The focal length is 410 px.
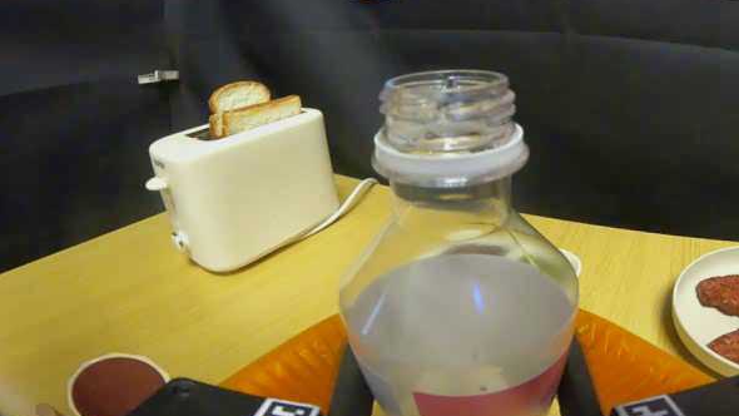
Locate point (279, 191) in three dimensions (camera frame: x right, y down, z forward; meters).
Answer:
(-0.104, -0.019, 0.467)

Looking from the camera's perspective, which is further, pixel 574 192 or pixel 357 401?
pixel 574 192

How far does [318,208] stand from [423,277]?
0.434 m

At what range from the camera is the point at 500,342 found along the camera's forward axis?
3.35 inches

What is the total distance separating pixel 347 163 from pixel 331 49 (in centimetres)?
23.9

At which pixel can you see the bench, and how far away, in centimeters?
(158, 300), 42.1 centimeters

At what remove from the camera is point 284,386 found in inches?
4.00

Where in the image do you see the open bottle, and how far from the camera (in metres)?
(460, 276), 0.090 metres

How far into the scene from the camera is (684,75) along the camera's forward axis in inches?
14.31

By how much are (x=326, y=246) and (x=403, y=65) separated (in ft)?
1.105

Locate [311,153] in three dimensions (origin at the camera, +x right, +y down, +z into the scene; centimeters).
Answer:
(-7.1, -7.2, 48.8)

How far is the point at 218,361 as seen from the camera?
0.315 meters

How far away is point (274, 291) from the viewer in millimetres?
415

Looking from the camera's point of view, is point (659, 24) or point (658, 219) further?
point (658, 219)

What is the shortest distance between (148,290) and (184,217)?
0.421 ft

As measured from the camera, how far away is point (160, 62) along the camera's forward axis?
3.108 feet

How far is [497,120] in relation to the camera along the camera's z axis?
0.082m

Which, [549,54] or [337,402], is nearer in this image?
[337,402]

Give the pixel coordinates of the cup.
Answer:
(114, 389)

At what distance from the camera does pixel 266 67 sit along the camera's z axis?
79.3cm
